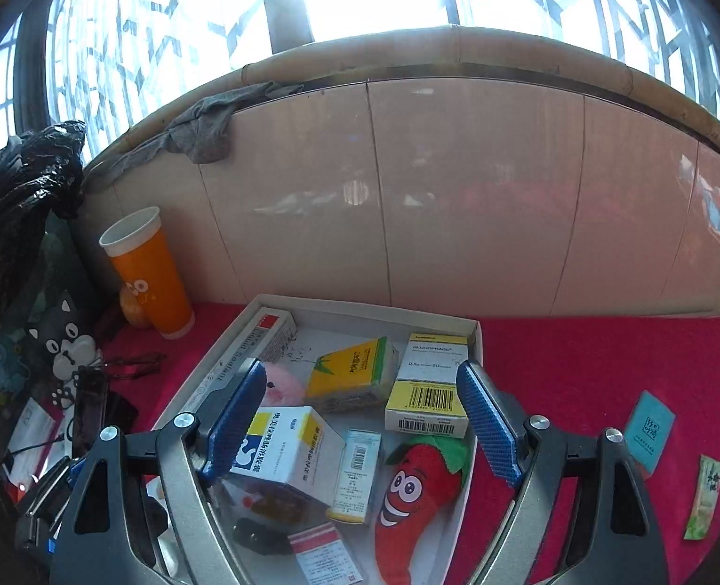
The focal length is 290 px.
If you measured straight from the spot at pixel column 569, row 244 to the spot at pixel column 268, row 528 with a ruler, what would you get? 358 mm
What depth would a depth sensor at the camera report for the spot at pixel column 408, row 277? 306 mm
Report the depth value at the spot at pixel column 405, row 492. 147 mm
